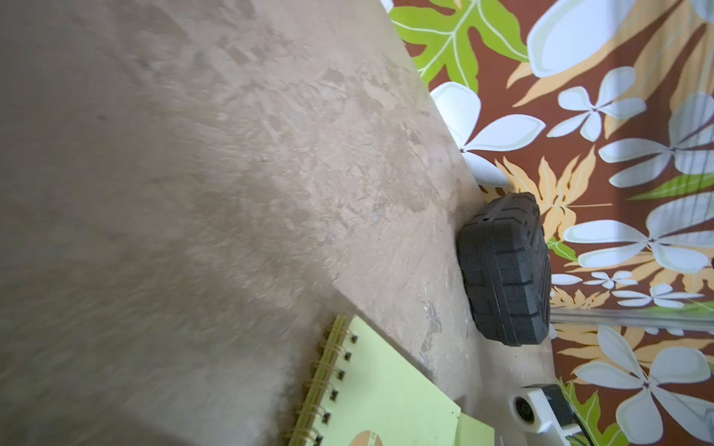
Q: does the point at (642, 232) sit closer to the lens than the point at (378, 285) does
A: no
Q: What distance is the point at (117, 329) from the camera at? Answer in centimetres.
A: 6.8
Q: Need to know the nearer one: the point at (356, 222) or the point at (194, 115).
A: point at (194, 115)
